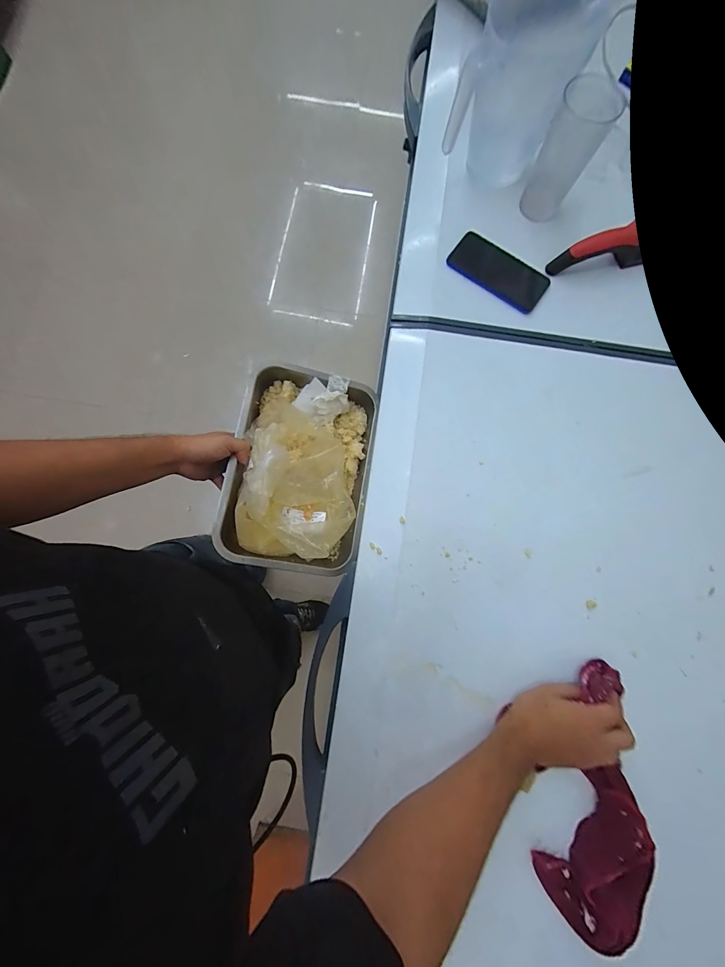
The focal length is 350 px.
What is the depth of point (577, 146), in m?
0.499
